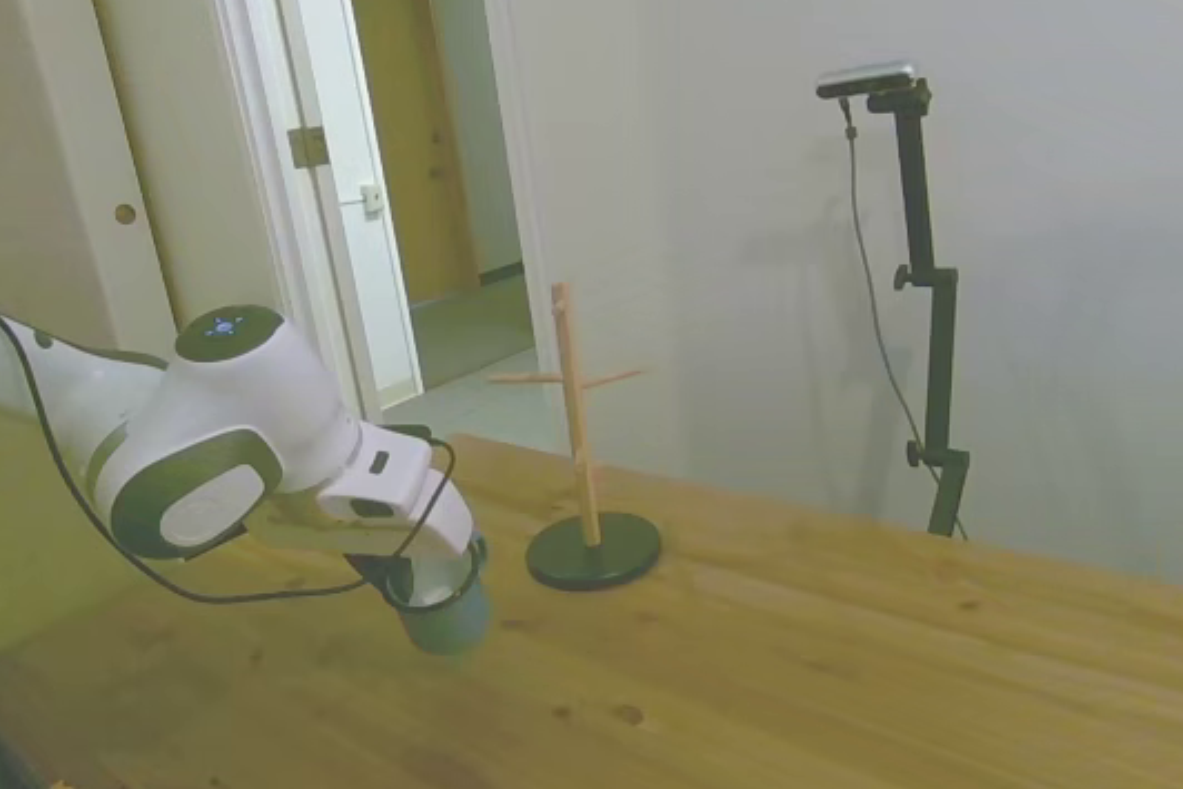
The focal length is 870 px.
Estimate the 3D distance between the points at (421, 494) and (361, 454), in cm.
5.7
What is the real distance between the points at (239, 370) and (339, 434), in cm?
10.4
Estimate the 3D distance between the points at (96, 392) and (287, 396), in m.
0.145
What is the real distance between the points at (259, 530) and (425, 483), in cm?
17.4
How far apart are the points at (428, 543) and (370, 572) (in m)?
0.106
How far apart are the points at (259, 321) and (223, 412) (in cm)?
6.7
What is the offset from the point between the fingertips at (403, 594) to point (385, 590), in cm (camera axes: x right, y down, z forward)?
-1.1, -1.1, -2.4
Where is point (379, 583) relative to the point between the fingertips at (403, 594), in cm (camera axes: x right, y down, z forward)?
-1.6, -1.9, -3.1
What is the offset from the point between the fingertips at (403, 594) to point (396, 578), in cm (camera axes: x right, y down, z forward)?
0.3, -2.7, -4.3
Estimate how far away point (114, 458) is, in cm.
57.4
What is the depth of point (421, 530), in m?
0.700
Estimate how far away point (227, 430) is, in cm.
58.5
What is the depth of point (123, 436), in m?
0.583
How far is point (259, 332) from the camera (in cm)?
59.2
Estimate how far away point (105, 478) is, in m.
0.571
